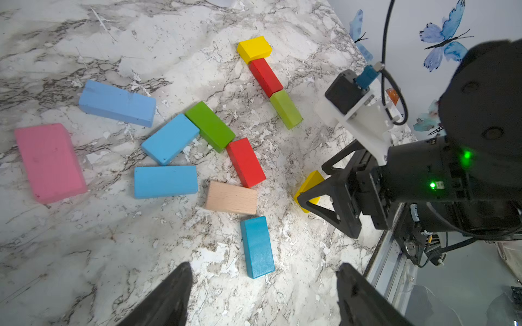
Q: What's the distance from my viewpoint to the red block @ 240,151?
A: It's 23.9 centimetres away.
Q: How wide does the hand have to open to take the yellow block @ 254,49?
A: I'd estimate 3.5 centimetres.
Q: Confirm or deny: the red block @ 240,151 is wider than 1.4 centimetres. Reply YES or NO.
A: YES
Q: Roughly how far is the yellow block @ 254,49 from the red block @ 240,151 in the actual scene?
A: 18.3 centimetres or so.
Q: how long the red block @ 240,151 in real life
A: Approximately 5.9 centimetres.
Q: Range to the light green block @ 283,104?
A: Somewhere near 30.2 centimetres.
